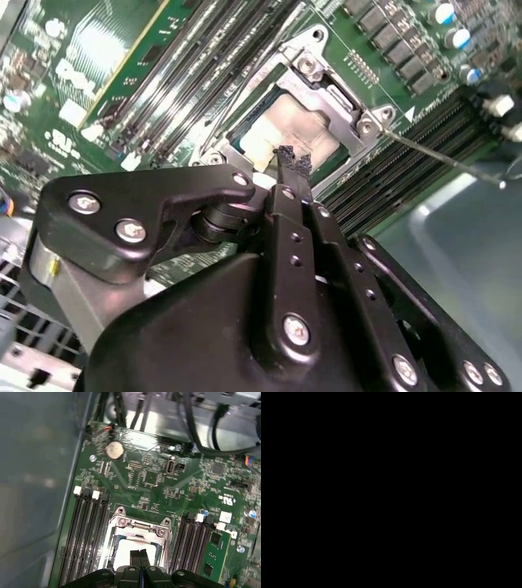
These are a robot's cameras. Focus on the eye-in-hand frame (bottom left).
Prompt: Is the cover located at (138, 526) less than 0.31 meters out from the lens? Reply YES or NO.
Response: YES.

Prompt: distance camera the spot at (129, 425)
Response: 0.206 meters.

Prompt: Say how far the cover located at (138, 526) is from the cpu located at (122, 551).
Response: 0.033 meters.

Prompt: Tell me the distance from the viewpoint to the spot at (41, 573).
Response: 0.176 meters.

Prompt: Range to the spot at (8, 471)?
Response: 0.094 meters.

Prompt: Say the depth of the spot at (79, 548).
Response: 0.189 meters.

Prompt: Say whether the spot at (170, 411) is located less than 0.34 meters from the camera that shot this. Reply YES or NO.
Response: YES.

